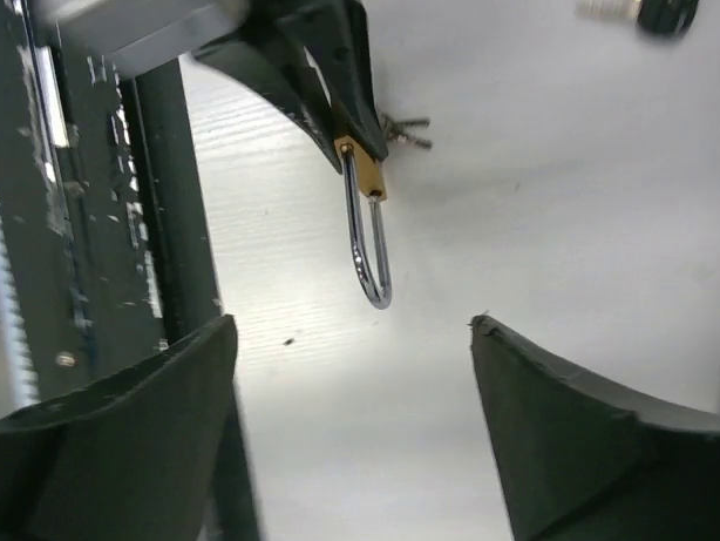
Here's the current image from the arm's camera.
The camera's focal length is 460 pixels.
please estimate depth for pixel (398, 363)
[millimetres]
305mm

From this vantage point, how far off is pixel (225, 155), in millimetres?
312mm

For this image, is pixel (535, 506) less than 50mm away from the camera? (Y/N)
N

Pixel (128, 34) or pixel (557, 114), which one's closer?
Pixel (128, 34)

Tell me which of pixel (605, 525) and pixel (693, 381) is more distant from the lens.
Pixel (693, 381)

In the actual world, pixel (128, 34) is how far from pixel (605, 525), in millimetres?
149mm

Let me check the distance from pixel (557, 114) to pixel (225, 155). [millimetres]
217mm

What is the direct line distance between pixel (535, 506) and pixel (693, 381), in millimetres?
251mm

